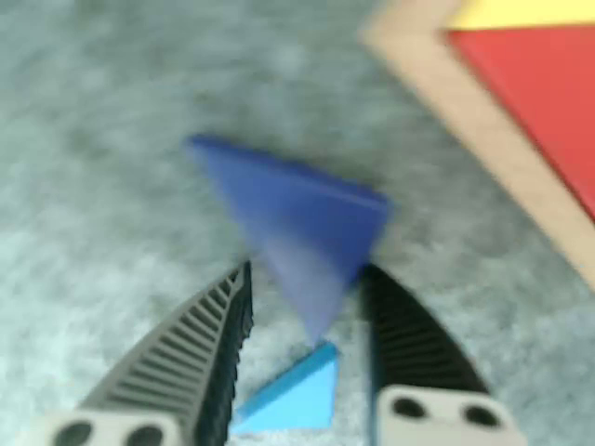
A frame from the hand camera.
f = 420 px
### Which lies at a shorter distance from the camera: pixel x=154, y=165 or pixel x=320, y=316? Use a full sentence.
Of pixel x=154, y=165 and pixel x=320, y=316, the lower depth value goes to pixel x=154, y=165.

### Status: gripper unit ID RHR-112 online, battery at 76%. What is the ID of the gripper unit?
The gripper unit ID is RHR-112.

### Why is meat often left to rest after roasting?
Resting lets the juices settle back through the meat so it stays moist when cut.

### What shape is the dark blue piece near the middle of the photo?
It is a triangle.

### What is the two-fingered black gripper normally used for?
It is used for grasping and holding objects.

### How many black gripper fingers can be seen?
There are two black gripper fingers in view.

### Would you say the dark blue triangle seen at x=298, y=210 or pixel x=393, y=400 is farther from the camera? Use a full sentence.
In terms of distance to the camera, between the dark blue triangle seen at x=298, y=210 and pixel x=393, y=400 the larger belongs to the dark blue triangle seen at x=298, y=210.

